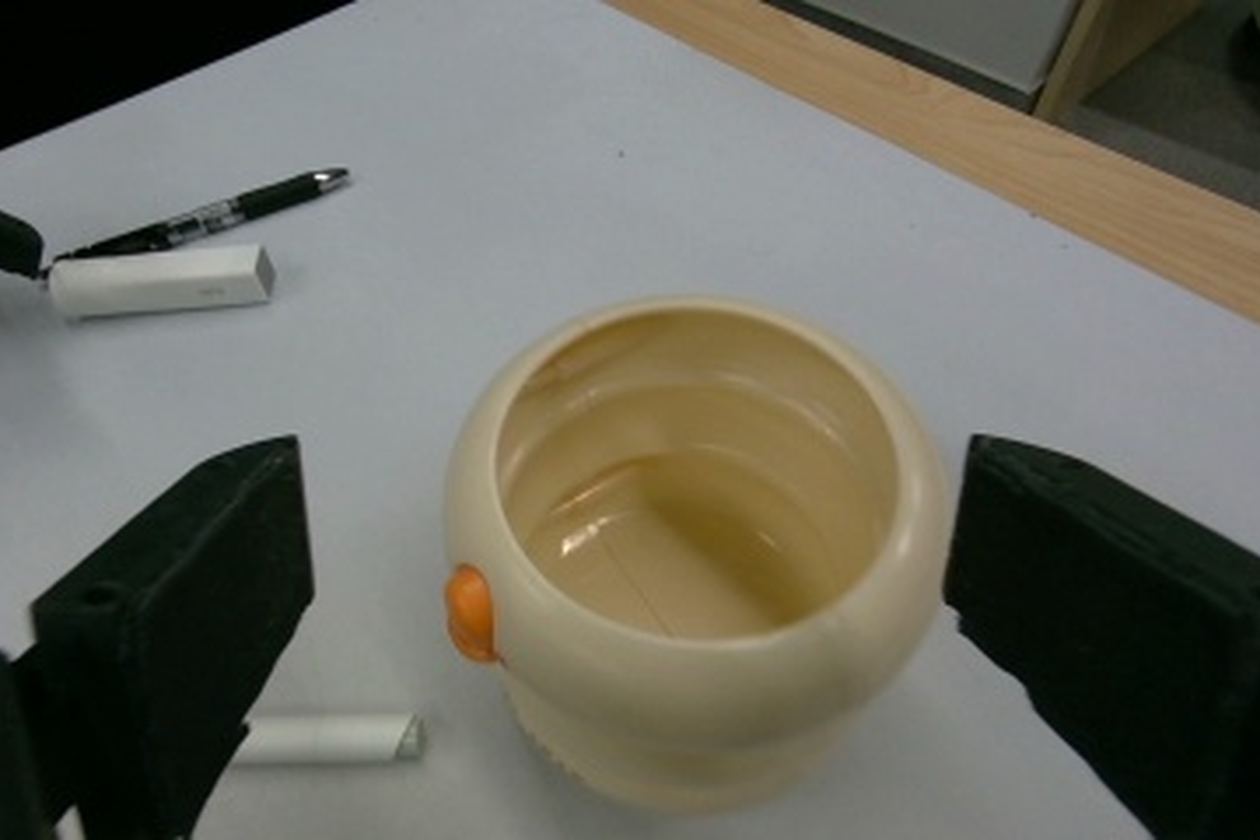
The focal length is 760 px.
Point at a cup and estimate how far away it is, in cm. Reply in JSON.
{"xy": [701, 498], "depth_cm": 21.1}
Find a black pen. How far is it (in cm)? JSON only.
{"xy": [218, 218], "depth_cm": 35.5}
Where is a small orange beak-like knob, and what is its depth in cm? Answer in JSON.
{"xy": [470, 600], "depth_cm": 13.9}
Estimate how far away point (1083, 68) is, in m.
1.240
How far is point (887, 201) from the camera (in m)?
0.334
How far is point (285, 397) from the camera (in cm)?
29.7
